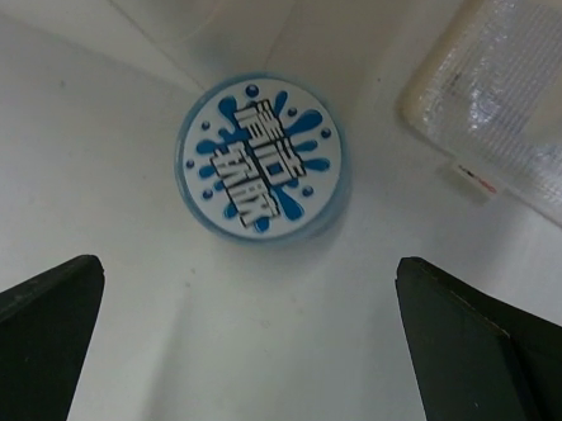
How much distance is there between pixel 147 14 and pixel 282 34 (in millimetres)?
102

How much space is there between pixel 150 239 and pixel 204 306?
0.045m

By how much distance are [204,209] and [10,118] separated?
16.2cm

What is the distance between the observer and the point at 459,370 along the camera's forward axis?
104 mm

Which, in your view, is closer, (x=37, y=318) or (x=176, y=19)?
(x=37, y=318)

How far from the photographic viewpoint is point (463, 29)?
234mm

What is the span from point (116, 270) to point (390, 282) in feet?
0.459

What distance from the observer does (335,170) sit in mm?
174

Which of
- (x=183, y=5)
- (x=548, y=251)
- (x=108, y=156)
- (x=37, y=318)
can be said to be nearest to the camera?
(x=37, y=318)

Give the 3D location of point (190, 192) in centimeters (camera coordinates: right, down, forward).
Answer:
(-3.3, -0.7, 18.1)

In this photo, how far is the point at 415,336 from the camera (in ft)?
0.440

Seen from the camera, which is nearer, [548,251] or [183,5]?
[183,5]

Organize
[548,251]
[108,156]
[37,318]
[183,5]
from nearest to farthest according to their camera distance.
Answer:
[37,318]
[183,5]
[548,251]
[108,156]

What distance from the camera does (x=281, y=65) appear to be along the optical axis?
0.819ft

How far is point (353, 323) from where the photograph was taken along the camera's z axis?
236 millimetres

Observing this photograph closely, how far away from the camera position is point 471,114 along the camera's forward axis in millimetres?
231

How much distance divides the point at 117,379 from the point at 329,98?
180 millimetres

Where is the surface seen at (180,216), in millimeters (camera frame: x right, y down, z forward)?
(-51, 3, 253)

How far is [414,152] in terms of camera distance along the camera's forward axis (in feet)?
0.775

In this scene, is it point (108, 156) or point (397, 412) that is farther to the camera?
point (108, 156)

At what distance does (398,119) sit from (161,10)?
12.5cm

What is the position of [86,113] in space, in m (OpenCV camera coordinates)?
(-0.105, -0.053, 0.264)

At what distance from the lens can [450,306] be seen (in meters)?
0.108
